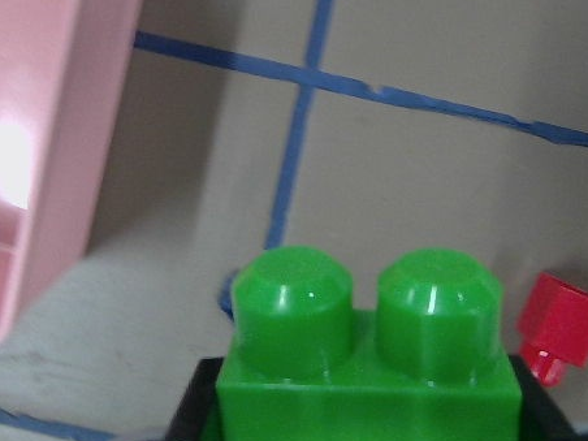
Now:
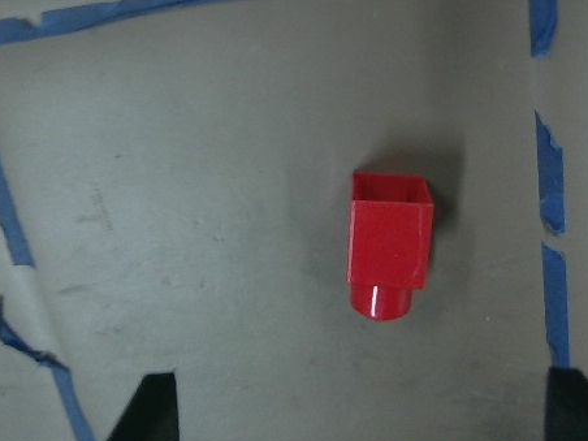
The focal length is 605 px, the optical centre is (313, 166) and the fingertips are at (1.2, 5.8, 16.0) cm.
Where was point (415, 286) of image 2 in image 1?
[577, 364]
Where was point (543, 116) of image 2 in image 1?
out of view
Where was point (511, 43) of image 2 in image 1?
out of view
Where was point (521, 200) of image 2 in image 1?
out of view
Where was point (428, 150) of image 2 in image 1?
out of view
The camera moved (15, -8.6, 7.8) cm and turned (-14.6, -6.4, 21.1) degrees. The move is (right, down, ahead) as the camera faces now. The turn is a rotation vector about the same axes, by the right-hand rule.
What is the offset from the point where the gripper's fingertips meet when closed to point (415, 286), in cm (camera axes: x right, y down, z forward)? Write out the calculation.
In image 1: (577, 364)
Lens distortion: small
With the camera's turn undone = (577, 364) rotated by (14.6, 6.4, -21.1) degrees = (680, 91)
Shift in x = 680 - 415 = 265 px
Pixels from centre = 680 - 313 = 367 px
Depth = (focal length * move right - pixels from centre * move ahead) / shift = (605 * 15 - 367 * 7.8) / 265 = (9075 - 2862.6) / 265 = 6212.4 / 265 = 23.4 cm
Right of the camera = (x - centre x) * depth / focal length = (415 - 313) * 23.4 / 605 = 3.9 cm
Down from the camera = (y - centre y) * depth / focal length = (286 - 166) * 23.4 / 605 = 4.6 cm
Offset = (right, down, depth) - fingertips = (3.9, 4.6, 23.4) - (1.2, 5.8, 16.0) = (2.7, -1.2, 7.4) cm
Between the fingers? no
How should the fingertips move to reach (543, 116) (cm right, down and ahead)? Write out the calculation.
In image 1: out of view, so can't triangulate
Depth by eye: about 24.3 cm
Right of the camera = (x - centre x) * depth / focal length = (543 - 313) * 24.3 / 605 = 9.2 cm
Down from the camera = (y - centre y) * depth / focal length = (116 - 166) * 24.3 / 605 = -2.0 cm
Offset = (right, down, depth) - fingertips = (9.2, -2.0, 24.3) - (1.2, 5.8, 16.0) = (8.0, -7.8, 8.3) cm
Between the fingers? no
